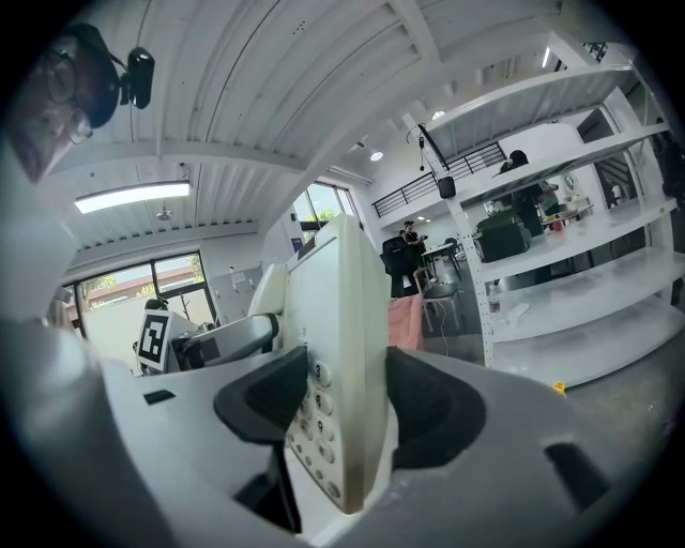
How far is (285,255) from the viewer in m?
3.634

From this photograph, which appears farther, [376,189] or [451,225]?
[376,189]

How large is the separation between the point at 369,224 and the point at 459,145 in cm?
606.2

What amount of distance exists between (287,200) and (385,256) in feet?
5.848

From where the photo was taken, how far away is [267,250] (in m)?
3.347

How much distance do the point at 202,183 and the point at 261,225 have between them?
1.550m

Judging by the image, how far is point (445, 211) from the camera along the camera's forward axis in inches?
236.48

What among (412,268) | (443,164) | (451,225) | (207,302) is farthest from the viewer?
(451,225)

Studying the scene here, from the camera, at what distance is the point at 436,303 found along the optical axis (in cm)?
222.3

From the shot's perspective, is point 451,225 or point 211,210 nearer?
point 211,210

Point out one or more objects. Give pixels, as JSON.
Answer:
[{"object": "keypad buttons", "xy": [324, 429]}]

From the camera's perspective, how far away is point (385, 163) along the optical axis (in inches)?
251.96

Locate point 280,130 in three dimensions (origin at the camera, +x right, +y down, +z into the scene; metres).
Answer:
(-0.677, -1.484, 1.344)

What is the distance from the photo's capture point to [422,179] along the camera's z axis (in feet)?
18.997

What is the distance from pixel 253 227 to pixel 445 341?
3815mm

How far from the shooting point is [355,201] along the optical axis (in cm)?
669.4

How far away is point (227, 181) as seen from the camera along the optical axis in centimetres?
171.8

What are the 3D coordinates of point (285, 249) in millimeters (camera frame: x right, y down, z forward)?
(-1397, -452, 3672)
